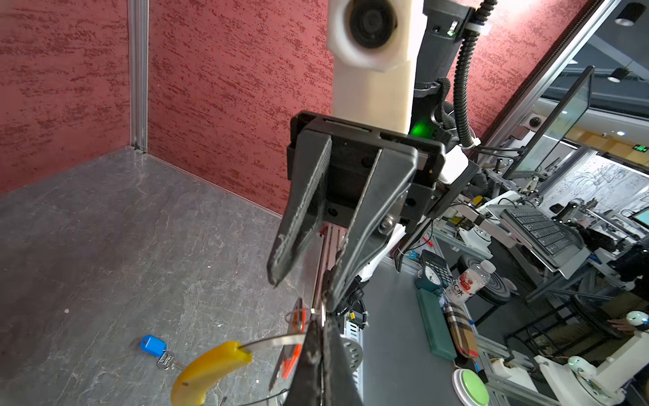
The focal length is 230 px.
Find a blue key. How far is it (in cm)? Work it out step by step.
Position in the image: (152, 344)
Edge pixels: (141, 340), (164, 351)
Span in pixels = √((164 - 141)² + (351 - 340)²) = 25 px
True span ≈ 4.1 cm
Depth = focal length × true span / span in pixels = 230 × 4.1 / 25 = 37.7 cm
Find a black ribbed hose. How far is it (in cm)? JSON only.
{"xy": [463, 120], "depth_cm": 21.5}
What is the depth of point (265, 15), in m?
0.593
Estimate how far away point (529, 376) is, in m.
0.719
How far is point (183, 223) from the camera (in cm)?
61.9
